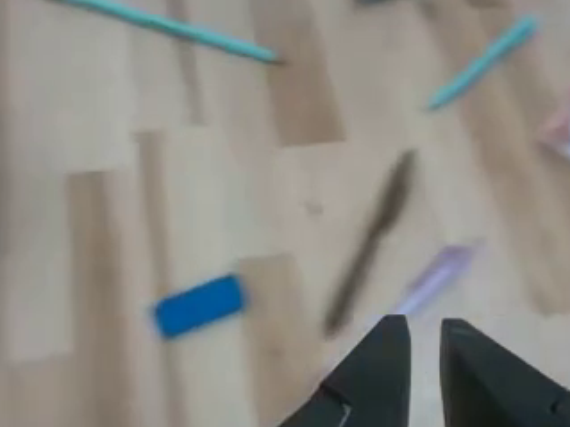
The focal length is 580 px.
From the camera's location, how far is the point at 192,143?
0.388 metres

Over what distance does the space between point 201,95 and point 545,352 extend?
278 mm

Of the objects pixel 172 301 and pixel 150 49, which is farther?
pixel 150 49

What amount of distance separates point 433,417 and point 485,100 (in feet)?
0.769

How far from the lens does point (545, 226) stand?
36.6cm

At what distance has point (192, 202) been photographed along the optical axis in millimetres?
367

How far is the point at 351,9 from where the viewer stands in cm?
45.4

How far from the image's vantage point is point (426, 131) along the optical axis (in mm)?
400

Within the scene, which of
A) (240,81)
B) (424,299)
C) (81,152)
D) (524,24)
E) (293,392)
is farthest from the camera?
(524,24)

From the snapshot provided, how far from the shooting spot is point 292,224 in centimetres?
36.1

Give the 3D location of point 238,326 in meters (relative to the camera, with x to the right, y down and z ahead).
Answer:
(-0.025, 0.063, 0.329)

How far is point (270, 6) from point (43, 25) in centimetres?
15.8

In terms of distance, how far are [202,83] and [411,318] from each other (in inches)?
8.43

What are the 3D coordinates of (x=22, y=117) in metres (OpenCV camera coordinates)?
(-0.162, -0.060, 0.394)

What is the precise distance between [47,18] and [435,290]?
32.5 cm

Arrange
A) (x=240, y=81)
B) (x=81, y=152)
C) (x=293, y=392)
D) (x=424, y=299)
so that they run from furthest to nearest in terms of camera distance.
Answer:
(x=240, y=81)
(x=81, y=152)
(x=424, y=299)
(x=293, y=392)

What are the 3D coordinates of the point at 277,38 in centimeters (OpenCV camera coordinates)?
(-0.3, -12.8, 43.6)

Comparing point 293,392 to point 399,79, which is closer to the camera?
point 293,392

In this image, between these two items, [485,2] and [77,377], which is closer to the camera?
[77,377]

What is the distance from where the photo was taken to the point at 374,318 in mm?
332

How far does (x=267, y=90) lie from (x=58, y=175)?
144mm

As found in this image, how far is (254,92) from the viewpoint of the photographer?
411 millimetres

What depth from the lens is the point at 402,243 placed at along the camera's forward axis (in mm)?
357
